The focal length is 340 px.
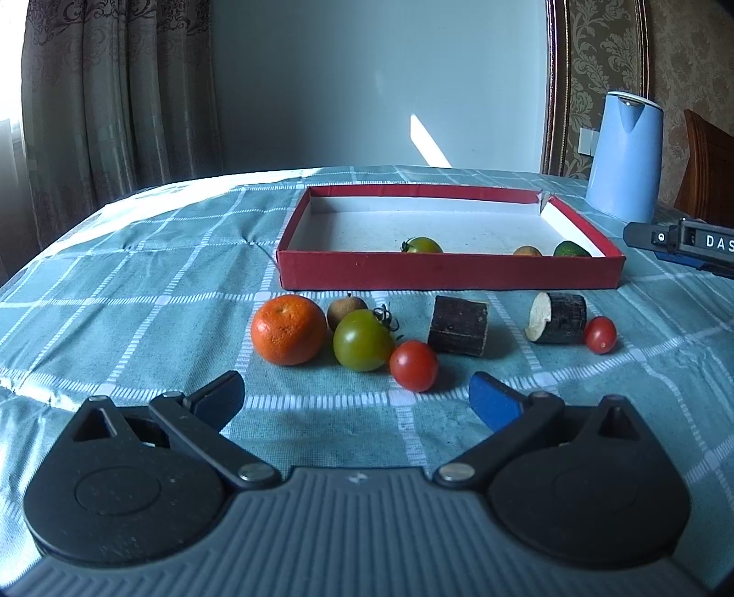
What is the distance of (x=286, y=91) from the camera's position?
1072 mm

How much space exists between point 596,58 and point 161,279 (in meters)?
1.274

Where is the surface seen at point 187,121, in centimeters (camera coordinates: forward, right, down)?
(101.9, -61.0, -61.1)

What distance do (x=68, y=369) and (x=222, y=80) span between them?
4.248ft

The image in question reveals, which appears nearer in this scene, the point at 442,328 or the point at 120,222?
the point at 442,328

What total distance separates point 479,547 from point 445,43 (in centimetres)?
123.2

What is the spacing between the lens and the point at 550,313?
0.625ft

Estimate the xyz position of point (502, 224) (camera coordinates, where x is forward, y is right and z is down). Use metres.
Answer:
(0.378, 0.173, -0.079)

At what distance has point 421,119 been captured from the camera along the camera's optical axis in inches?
41.07

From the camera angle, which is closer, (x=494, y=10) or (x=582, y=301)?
(x=582, y=301)

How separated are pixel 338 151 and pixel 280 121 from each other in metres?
0.248

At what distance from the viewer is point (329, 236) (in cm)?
34.9

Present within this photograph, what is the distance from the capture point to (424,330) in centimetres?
22.3

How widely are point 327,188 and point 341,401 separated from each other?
29.4 cm

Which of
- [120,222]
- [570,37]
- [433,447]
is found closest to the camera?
[433,447]

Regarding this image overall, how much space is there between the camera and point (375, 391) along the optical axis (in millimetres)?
176

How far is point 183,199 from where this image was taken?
1.687 ft

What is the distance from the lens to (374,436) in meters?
0.151

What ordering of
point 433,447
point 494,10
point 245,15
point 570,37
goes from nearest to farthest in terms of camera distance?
1. point 433,447
2. point 570,37
3. point 494,10
4. point 245,15

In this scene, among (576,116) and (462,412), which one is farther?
(576,116)

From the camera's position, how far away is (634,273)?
288 mm

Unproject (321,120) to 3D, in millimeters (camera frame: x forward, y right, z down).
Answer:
(1110, -125, -608)

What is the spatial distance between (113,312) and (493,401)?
0.283 meters
